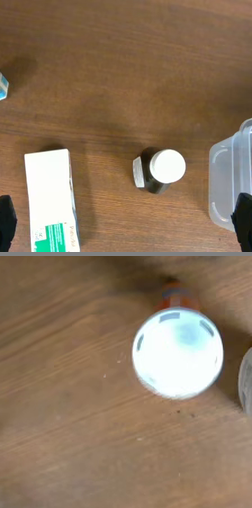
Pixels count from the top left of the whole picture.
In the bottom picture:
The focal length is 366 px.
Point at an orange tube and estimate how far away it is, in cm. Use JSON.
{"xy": [177, 352], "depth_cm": 13.7}
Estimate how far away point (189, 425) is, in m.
0.297
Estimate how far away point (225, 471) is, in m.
0.305
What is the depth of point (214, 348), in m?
0.136
